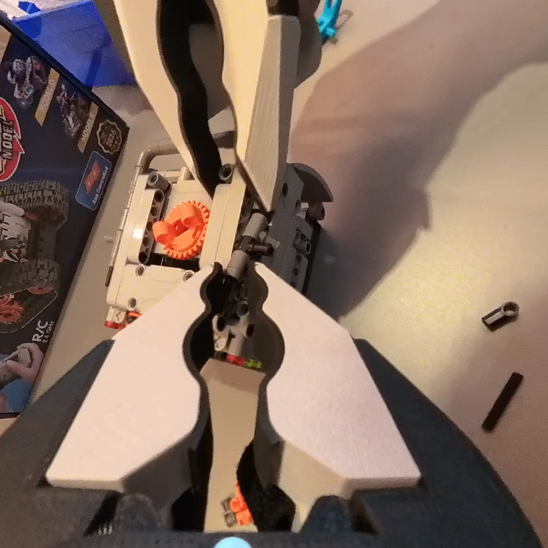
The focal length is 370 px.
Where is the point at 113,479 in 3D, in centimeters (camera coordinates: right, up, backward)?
(-2.8, -3.5, -5.7)

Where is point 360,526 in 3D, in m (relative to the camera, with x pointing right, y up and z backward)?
(0.014, -0.041, -0.058)

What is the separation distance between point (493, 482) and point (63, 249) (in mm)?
379

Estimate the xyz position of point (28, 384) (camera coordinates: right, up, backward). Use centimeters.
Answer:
(-24.9, -11.3, -33.8)

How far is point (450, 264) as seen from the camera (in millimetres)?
222

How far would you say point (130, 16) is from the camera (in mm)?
144

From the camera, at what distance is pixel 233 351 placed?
15.5cm

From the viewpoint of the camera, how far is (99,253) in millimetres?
357

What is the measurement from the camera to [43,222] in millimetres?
323

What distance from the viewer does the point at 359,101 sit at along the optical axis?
280 mm

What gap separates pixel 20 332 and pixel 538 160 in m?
0.410

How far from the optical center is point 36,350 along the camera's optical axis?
340 mm

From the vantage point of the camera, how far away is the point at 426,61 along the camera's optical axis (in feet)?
0.877

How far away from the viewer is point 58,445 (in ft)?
0.202
